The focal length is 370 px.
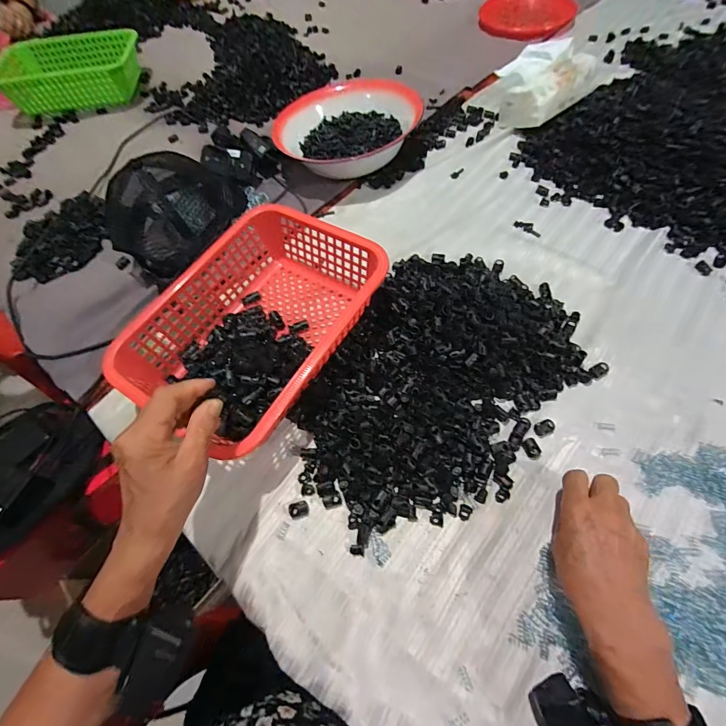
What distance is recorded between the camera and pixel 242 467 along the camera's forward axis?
41.8cm

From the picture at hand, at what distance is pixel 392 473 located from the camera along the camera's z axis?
1.273 ft

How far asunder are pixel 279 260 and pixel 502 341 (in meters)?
0.333

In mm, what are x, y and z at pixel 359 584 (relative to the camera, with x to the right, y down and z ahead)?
(-3, 210, 352)

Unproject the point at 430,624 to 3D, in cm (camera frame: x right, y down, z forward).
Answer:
(6.0, 23.5, 33.4)

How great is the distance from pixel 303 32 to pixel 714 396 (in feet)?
3.989

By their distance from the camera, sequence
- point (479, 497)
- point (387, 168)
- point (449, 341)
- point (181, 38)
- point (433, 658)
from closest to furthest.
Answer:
1. point (433, 658)
2. point (479, 497)
3. point (449, 341)
4. point (387, 168)
5. point (181, 38)

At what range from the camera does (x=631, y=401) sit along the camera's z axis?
41.8 centimetres

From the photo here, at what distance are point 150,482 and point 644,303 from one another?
57.7 cm

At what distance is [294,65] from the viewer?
0.807 meters

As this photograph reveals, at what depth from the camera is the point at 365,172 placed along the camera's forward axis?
0.641 metres

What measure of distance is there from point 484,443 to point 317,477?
0.599ft

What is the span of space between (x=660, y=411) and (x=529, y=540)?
213 mm

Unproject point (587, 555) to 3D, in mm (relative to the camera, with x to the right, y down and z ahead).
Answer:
(177, 152, 292)

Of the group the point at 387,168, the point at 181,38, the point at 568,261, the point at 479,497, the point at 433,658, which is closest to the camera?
the point at 433,658

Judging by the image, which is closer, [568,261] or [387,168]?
[568,261]

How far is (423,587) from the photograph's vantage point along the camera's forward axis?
1.144 feet

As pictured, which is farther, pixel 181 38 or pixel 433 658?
pixel 181 38

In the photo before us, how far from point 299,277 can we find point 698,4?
3.917 ft

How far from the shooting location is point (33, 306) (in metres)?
0.547

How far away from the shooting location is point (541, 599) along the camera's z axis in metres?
0.338

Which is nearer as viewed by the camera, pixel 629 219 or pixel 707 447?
pixel 707 447

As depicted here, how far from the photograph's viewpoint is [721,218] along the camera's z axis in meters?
0.512
